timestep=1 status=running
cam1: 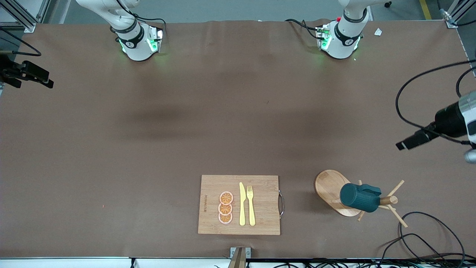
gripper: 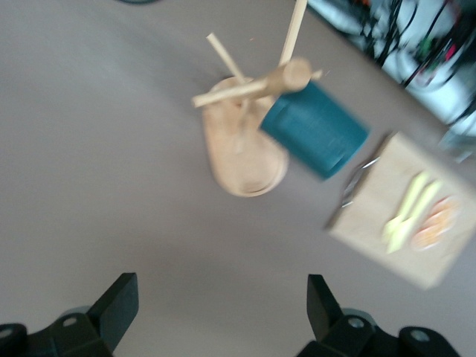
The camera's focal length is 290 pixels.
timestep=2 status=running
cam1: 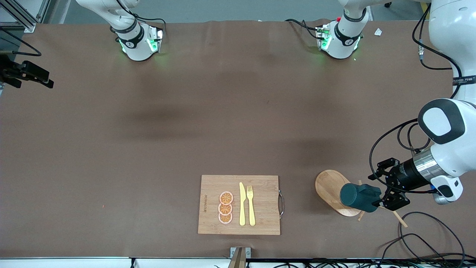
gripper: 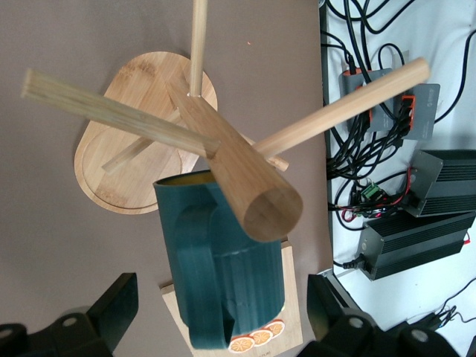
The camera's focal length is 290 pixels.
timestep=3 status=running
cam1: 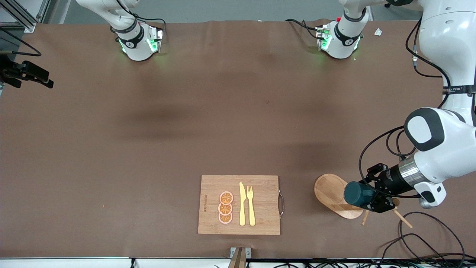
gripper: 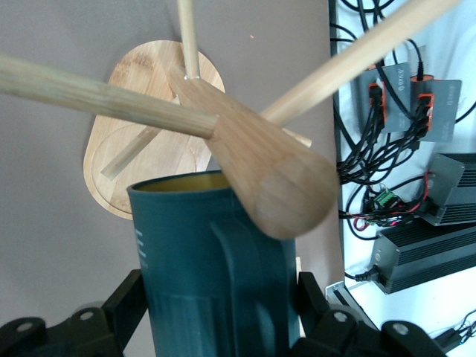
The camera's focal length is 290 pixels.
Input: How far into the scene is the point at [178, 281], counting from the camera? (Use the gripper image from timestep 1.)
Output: About 22.2 in.
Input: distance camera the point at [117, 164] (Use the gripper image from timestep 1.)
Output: That's 19.5 in.
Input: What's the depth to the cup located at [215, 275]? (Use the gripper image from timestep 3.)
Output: 4.4 in or so.
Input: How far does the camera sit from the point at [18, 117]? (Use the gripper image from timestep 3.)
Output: The point at [18, 117] sits about 11.4 in away.
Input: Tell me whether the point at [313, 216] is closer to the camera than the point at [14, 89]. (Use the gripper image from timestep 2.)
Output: No
